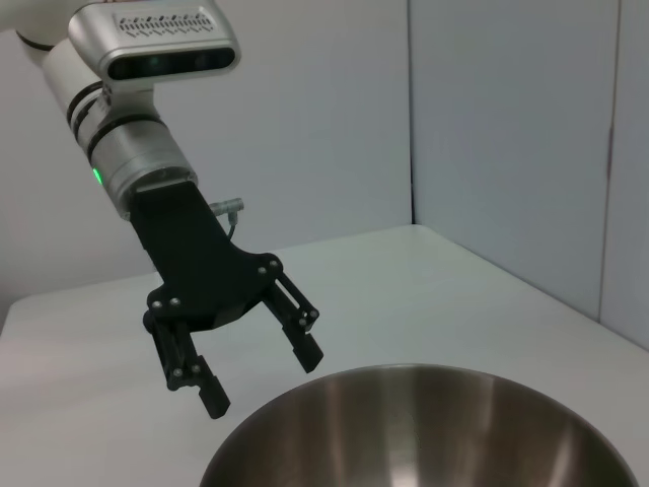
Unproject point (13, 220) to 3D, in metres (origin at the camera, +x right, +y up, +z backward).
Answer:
(-0.396, 0.030, -0.773)

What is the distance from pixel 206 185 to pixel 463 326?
39.7 centimetres

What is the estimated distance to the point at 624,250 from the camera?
57.2 cm

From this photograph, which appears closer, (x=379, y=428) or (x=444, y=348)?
(x=379, y=428)

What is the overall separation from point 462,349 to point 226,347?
237 millimetres

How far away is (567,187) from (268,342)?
13.48 inches

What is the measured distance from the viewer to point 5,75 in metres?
0.72

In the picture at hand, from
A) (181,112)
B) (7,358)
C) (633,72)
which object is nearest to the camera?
(633,72)

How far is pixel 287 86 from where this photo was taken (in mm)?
818

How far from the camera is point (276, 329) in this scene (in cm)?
65.9

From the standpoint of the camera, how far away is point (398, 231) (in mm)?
922

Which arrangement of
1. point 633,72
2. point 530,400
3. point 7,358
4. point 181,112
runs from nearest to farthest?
point 530,400 < point 633,72 < point 7,358 < point 181,112

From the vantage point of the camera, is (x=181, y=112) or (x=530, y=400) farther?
(x=181, y=112)

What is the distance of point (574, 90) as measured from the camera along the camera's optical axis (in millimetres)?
587

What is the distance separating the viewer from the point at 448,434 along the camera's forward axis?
39.0 cm

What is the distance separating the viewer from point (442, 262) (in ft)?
2.62

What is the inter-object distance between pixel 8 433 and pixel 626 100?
0.59 m

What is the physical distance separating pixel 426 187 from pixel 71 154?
18.82 inches

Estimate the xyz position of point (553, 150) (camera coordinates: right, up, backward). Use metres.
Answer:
(0.226, 0.096, -0.632)

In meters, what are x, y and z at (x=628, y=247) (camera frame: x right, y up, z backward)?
(0.271, -0.002, -0.565)

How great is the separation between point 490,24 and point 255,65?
0.30m

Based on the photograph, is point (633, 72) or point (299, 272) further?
point (299, 272)

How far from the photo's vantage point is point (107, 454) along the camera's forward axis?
48.6 cm
